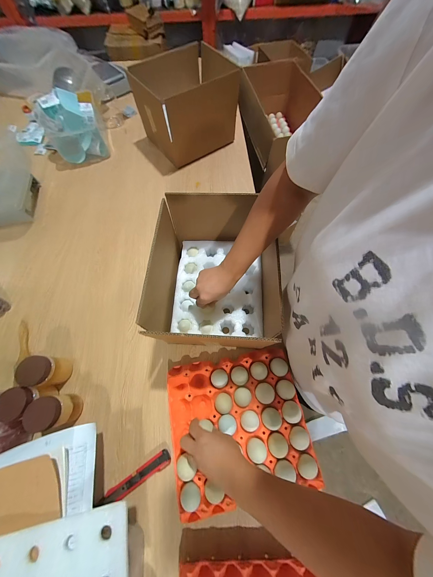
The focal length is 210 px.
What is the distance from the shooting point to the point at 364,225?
0.173 metres

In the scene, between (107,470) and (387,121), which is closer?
(387,121)

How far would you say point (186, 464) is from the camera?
16.09 inches

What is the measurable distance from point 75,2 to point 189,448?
9.107ft

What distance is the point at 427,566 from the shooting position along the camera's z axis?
176mm

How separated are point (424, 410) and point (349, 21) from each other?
256.6 centimetres

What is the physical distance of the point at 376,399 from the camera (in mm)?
180

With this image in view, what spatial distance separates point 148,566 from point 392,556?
1.429 feet

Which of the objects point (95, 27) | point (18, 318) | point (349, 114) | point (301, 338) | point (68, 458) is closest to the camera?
point (349, 114)

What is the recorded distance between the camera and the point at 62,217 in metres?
0.718

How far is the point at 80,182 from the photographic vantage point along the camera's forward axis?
0.782 metres

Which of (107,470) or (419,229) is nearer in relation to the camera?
(419,229)

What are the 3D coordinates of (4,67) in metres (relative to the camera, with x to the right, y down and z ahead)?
(-0.917, -0.957, 0.891)

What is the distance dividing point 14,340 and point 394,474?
802mm

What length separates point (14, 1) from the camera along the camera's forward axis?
1.335 meters

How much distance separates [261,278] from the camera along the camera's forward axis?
1.733 ft

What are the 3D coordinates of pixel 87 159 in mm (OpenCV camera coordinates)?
(-503, -506, 807)

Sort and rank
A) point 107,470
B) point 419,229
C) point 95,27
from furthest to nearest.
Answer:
point 95,27
point 107,470
point 419,229

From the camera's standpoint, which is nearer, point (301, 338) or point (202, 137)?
point (301, 338)

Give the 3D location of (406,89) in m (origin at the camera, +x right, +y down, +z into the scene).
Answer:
(0.129, -0.136, 0.141)

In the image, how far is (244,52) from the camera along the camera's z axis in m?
1.426

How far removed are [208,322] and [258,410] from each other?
223 mm

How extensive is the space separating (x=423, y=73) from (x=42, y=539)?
0.672m
